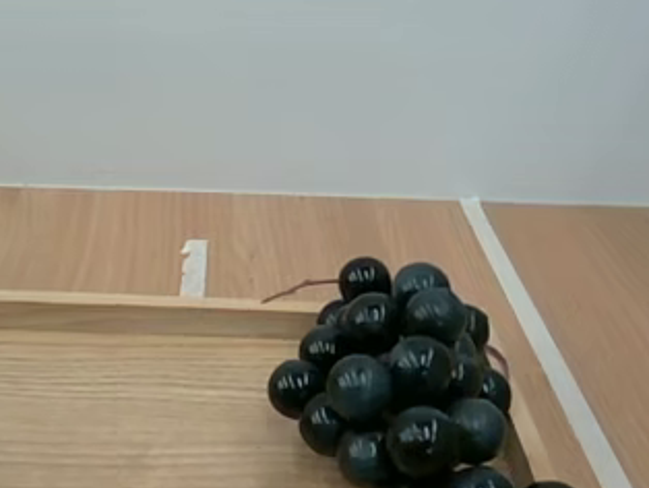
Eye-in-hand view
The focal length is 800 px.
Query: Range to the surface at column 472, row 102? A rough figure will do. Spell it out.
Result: forty-eight centimetres
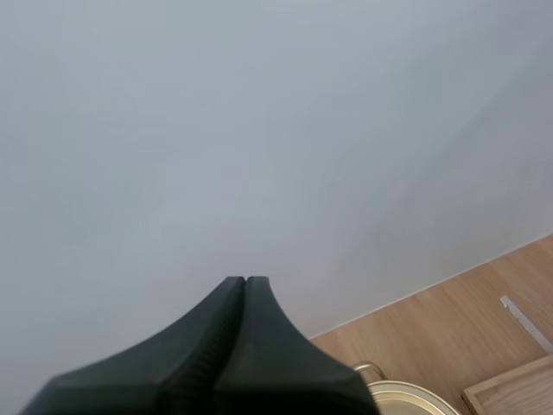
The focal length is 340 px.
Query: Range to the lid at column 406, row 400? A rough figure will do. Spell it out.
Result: thirty-eight centimetres
